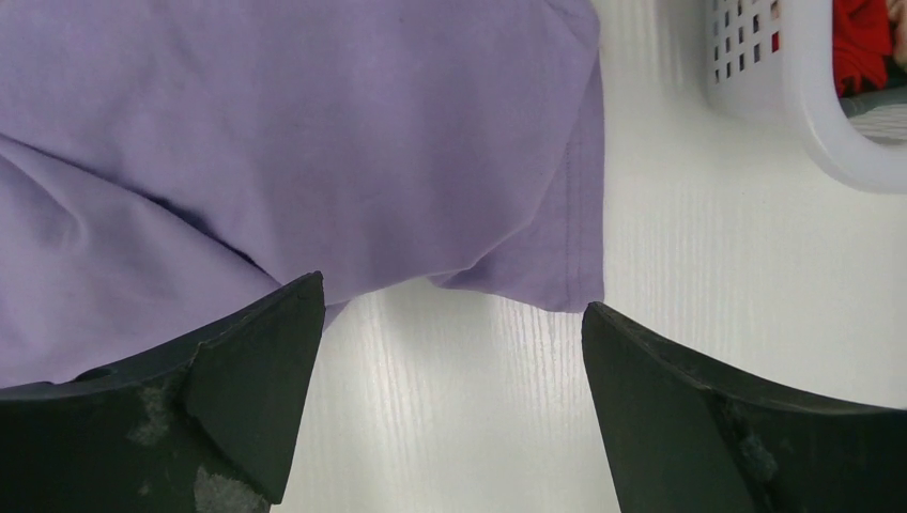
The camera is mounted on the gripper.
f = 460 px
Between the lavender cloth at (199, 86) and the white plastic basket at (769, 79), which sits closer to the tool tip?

lavender cloth

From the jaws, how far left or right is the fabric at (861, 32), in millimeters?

right 182

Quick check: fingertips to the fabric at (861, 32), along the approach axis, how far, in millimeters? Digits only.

125

